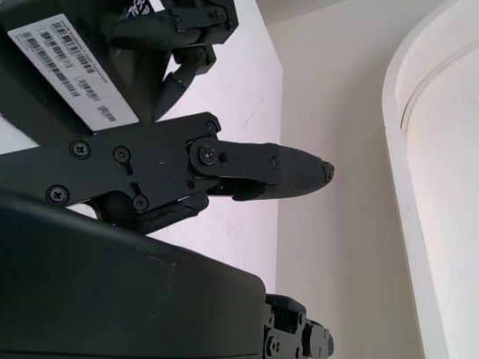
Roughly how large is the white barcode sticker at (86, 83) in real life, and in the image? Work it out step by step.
Real span ≈ 8.3 cm
Edges: (34, 23), (122, 125)
Span in the image = √((122 - 34)² + (125 - 23)²) = 135 px
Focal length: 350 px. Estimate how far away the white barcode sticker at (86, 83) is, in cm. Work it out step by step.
Distance = focal length × real span / span in the image = 350 × 8.3 / 135 = 21.5 cm
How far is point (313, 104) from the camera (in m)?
0.87
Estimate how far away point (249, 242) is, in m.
0.60
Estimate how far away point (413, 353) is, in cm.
55.0
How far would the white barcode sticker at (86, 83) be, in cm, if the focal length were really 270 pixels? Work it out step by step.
Distance = focal length × real span / span in the image = 270 × 8.3 / 135 = 16.6 cm
